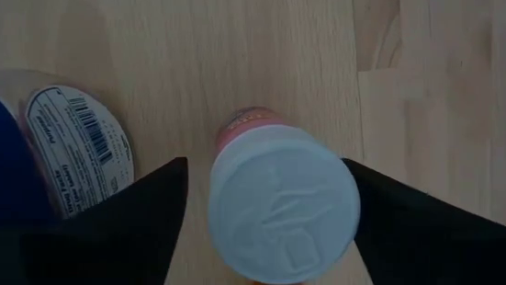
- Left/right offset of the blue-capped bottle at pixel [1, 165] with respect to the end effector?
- Left 2.5 in.
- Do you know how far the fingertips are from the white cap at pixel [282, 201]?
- Around 1.7 in.
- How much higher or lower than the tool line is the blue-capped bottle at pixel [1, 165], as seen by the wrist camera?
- Up 0.9 in.
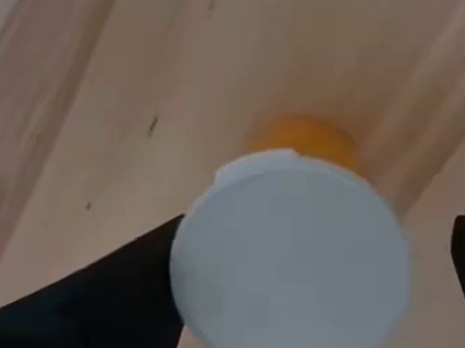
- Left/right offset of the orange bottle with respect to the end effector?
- Left 0.4 in.
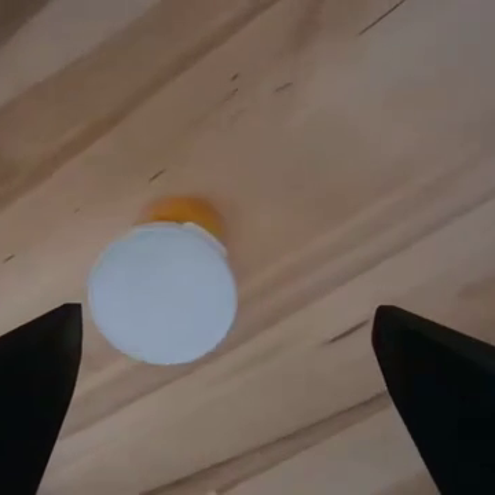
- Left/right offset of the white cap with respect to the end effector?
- Left 0.8 in.
